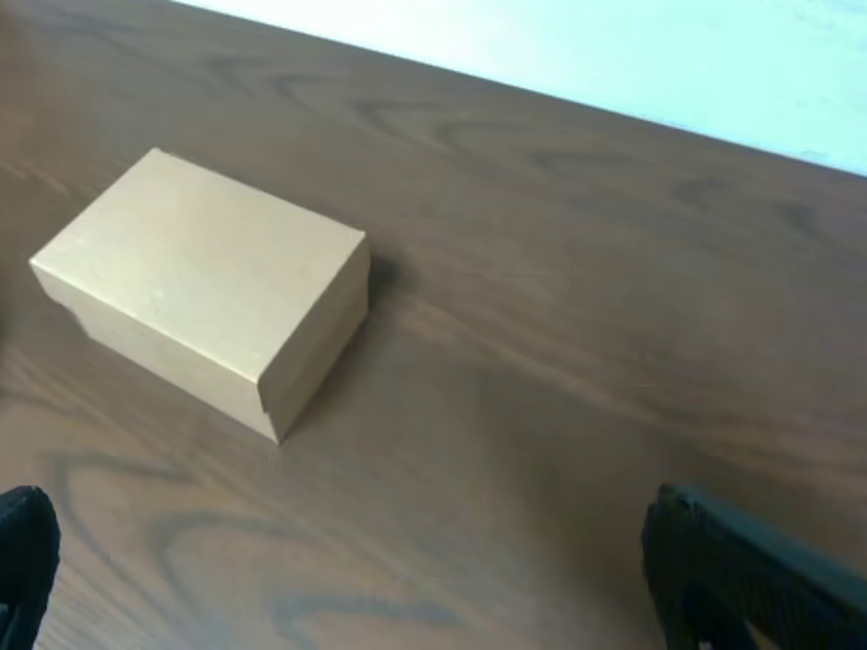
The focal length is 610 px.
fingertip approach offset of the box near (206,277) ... 0.30 meters.
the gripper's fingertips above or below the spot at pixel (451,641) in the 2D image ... Above.
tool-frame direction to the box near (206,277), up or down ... Down.
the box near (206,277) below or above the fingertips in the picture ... Above.
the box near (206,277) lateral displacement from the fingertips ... 0.09 meters to the left.
